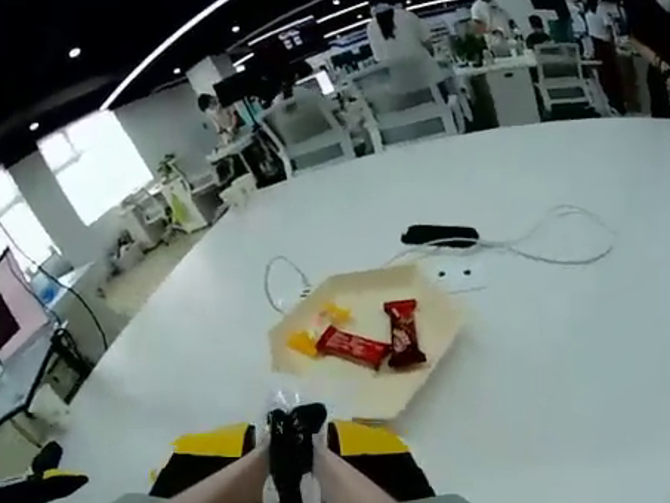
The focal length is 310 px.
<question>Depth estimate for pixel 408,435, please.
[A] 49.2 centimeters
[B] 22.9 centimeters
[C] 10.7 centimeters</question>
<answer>B</answer>
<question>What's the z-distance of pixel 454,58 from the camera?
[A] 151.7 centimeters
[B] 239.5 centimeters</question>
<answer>B</answer>
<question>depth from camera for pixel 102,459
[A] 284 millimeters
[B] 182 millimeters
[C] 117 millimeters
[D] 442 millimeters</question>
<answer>A</answer>
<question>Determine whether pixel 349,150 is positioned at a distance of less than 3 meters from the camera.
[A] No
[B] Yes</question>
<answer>B</answer>
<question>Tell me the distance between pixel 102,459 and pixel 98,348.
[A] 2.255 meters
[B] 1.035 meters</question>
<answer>A</answer>
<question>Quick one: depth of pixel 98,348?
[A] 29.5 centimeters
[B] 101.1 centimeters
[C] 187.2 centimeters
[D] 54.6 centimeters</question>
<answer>C</answer>
